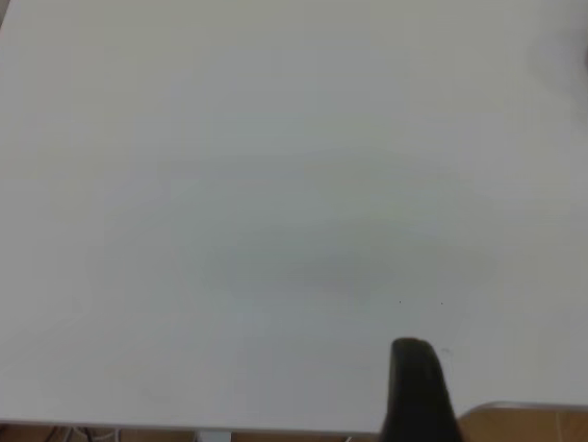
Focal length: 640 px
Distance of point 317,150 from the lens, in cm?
roughly 54.1 centimeters
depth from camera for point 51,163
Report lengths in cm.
roughly 54.1 centimeters
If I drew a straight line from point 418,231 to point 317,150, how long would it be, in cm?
roughly 11.1 centimeters
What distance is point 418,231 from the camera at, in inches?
roughly 19.8 inches
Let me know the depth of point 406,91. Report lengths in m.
roughly 0.567 meters
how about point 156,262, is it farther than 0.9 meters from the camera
no
